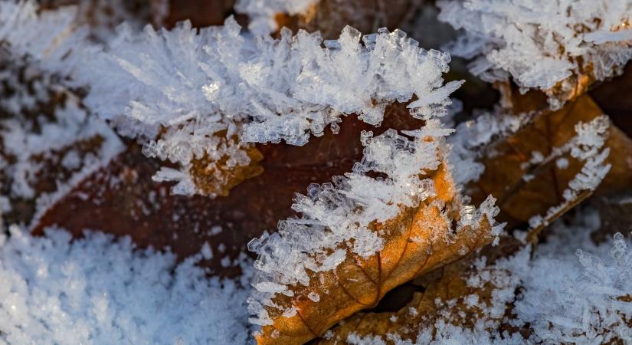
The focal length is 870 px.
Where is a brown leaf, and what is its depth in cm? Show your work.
Pixel: (198, 214)
Edges: (36, 232), (419, 125)
Size in the image = √((419 - 36)² + (232 - 125)²) = 398 px
Physical size ≈ 6.3 cm
Distance = focal length · physical size / size in the image = 870 · 6.3 / 398 = 13.8 cm
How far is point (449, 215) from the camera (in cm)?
12.0
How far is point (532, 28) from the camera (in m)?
0.127
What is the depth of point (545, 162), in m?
0.136
